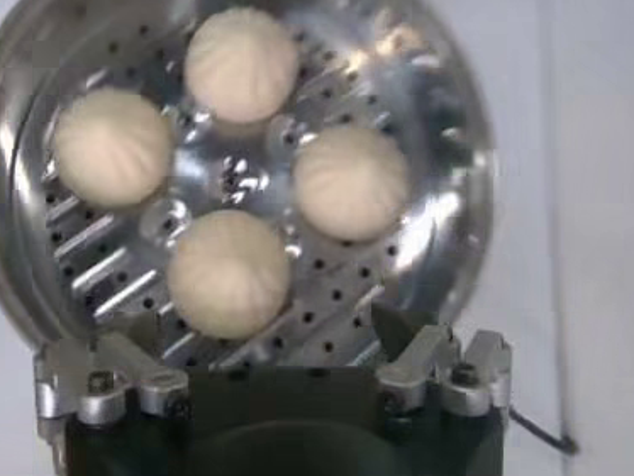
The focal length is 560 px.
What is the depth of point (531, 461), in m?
0.50
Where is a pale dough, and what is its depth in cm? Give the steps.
Location: (228, 275)
Edges: (228, 210), (228, 337)
Apparent size = 337 - 210 = 127 px
Actual size: about 7.4 cm
Distance from the camera = focal length * actual size / apparent size = 560 * 7.4 / 127 = 32.6 cm
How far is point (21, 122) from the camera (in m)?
0.36
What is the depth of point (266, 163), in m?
0.39
